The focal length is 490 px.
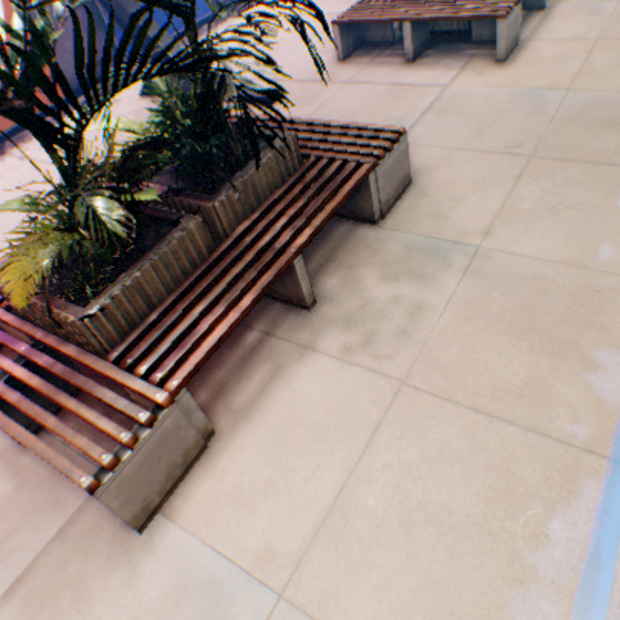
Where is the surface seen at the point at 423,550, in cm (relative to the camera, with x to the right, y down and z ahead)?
(61, 128, 263)

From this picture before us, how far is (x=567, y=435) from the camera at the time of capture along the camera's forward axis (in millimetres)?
2865

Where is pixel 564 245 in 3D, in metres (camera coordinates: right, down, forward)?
(2.08, -0.53, 3.92)

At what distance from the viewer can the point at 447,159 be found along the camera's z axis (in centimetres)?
517

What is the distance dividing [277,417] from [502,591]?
1.67m

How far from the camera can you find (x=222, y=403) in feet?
11.8

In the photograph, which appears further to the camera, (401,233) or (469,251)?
(401,233)

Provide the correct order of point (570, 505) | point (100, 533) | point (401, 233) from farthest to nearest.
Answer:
point (401, 233) > point (100, 533) > point (570, 505)

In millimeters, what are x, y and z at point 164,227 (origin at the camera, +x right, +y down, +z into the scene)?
(-1120, -644, 3817)

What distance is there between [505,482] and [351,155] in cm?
309

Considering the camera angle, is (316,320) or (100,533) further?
(316,320)

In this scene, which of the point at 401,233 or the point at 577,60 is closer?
the point at 401,233

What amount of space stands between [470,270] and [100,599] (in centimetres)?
338

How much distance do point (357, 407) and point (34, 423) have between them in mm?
2425

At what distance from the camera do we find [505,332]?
347 cm

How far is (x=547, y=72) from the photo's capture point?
6050 mm

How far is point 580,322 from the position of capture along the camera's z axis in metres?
3.38

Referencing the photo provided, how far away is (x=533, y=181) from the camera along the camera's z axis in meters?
4.59

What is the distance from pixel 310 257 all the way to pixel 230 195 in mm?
988

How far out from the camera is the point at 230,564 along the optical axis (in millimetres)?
2816

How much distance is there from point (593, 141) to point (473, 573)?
433 cm

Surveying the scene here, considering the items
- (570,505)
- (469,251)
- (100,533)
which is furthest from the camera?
(469,251)

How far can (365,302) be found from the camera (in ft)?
13.1
